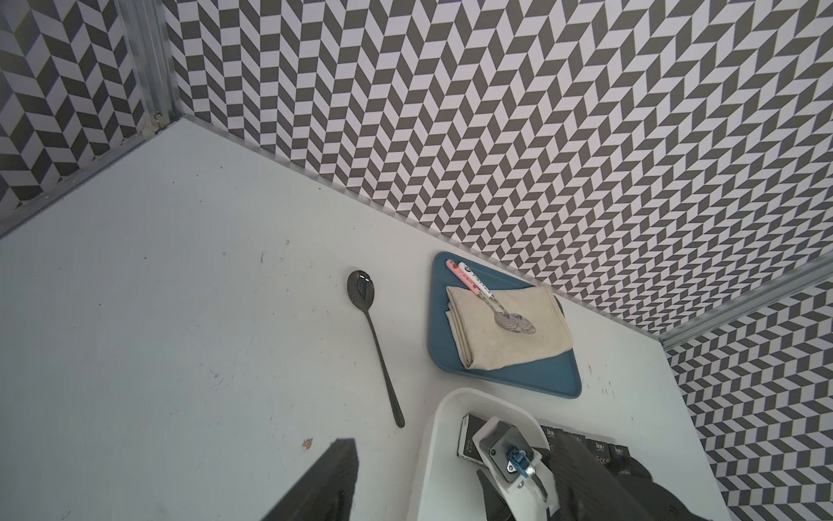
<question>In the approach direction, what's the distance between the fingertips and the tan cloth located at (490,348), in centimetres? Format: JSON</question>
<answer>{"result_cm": 30.6}</answer>
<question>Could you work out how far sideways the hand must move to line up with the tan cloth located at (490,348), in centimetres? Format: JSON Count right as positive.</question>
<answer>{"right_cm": 8.9}</answer>
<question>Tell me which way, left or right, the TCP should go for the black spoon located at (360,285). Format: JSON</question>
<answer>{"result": "left"}</answer>
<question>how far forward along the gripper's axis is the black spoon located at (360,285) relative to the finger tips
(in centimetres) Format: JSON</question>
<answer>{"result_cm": 31.6}</answer>
